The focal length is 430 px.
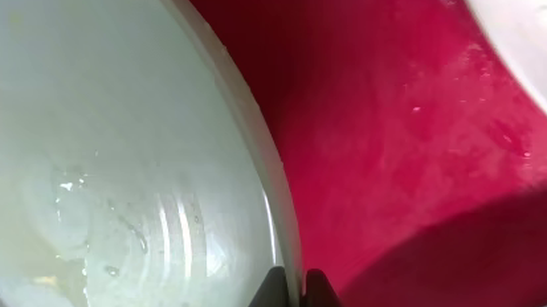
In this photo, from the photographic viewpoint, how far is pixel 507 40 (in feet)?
0.252

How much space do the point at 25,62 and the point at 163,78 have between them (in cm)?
4.1

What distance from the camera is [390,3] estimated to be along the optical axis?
0.096 meters

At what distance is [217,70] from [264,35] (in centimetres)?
1.6

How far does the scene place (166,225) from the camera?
0.122m

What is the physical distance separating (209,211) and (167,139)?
22mm

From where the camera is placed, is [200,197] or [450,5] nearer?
[450,5]

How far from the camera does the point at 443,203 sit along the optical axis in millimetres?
110

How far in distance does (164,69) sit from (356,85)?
48mm

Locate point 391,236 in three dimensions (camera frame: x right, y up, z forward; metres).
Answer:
(0.033, -0.023, 0.119)

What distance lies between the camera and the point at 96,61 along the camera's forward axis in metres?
0.112

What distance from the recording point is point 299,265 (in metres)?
0.107

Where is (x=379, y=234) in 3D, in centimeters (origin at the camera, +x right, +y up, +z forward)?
(3.0, -2.3, 12.0)

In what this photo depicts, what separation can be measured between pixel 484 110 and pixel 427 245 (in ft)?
0.133

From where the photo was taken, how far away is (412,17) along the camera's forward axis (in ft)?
0.312

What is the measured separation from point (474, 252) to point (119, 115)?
0.330 ft

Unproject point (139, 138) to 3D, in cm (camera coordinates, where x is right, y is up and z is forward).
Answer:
(-3.5, 0.4, 11.6)

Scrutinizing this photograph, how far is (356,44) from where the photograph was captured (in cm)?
10.2

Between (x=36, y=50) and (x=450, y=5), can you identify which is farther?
(x=36, y=50)

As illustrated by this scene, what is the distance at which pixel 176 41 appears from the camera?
104 millimetres
